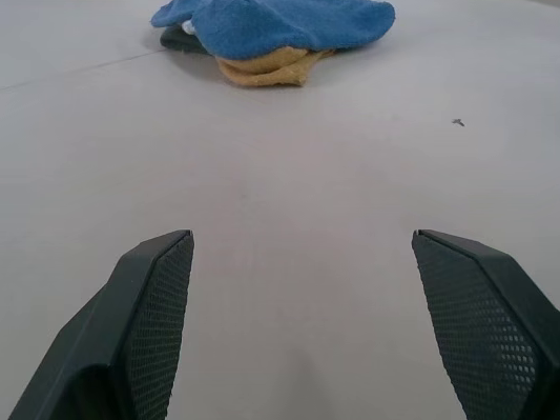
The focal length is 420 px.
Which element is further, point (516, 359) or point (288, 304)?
point (288, 304)

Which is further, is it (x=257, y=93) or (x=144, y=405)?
(x=257, y=93)

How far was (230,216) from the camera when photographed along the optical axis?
0.173 m

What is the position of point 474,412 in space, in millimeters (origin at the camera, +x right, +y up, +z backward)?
(35, -37, -75)

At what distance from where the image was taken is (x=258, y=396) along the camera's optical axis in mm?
111

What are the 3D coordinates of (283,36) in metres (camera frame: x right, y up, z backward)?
(0.002, 0.117, -0.280)

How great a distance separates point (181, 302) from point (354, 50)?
0.288 m

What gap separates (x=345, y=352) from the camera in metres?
0.124

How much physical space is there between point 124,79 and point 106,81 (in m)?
0.012

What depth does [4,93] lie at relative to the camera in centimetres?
25.9

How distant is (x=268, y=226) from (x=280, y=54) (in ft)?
0.508

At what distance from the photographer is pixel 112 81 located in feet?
0.902

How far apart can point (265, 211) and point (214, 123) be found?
81mm

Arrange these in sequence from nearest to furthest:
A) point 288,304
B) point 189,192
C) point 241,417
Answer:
point 241,417 → point 288,304 → point 189,192

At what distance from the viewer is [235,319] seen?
0.428 feet

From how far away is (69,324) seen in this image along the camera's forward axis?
6.4 cm

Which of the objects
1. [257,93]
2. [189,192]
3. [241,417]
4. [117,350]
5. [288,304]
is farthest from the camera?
[257,93]

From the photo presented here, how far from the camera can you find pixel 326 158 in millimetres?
206

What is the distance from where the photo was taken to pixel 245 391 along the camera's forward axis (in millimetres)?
111

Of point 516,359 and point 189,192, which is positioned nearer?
point 516,359

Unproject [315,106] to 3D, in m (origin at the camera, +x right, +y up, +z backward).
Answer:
(0.021, 0.062, -0.250)

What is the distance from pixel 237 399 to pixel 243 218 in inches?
3.10

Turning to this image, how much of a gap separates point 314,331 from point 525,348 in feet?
0.241
